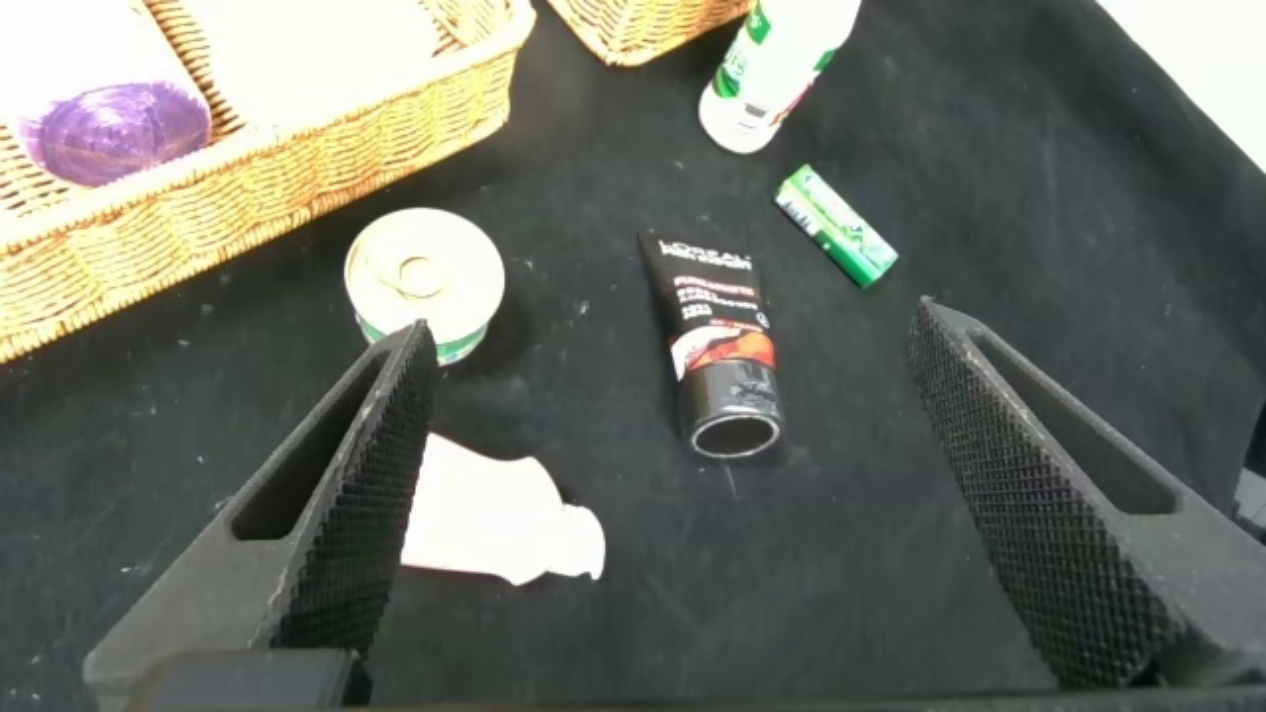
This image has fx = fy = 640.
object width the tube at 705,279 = 50 mm
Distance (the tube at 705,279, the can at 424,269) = 141 mm
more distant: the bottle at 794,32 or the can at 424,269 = the bottle
